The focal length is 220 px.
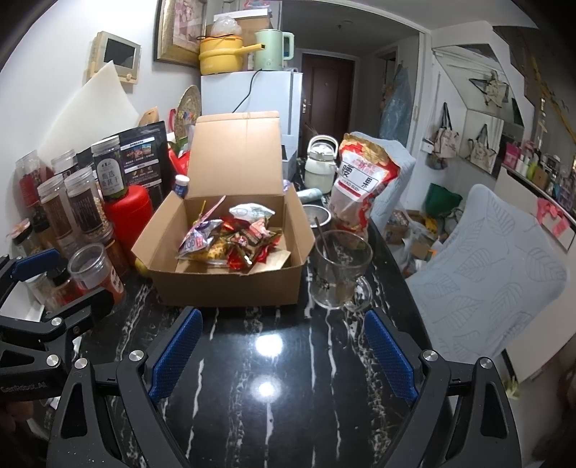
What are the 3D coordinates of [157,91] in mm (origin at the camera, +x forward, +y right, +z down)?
(619, -506, -619)

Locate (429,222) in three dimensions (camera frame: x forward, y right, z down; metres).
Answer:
(1.890, 1.477, -0.238)

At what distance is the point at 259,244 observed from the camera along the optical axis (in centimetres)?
38.4

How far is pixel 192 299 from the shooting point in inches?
12.98

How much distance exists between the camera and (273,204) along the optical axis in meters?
0.503

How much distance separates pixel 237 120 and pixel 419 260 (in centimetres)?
139.6

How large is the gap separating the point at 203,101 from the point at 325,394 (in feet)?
4.052

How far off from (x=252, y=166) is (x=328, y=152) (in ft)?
0.914

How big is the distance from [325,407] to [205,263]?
0.336 meters

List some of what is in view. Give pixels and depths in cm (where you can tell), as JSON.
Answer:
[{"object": "tall red-and-white nut bag", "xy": [359, 187], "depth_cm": 42.5}, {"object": "cushioned chair", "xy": [486, 273]}, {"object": "open cardboard box", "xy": [230, 287], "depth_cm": 31.2}, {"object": "glass mug", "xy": [338, 270]}]

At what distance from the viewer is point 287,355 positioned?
0.289m

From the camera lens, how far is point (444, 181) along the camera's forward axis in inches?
69.22

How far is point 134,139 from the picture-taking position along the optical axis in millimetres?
367

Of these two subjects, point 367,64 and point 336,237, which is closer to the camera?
point 336,237

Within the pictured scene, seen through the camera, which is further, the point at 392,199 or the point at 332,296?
the point at 392,199

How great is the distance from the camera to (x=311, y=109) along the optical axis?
328.2 centimetres

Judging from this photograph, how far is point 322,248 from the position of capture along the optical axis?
1.117 ft

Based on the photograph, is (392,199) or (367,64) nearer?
(392,199)
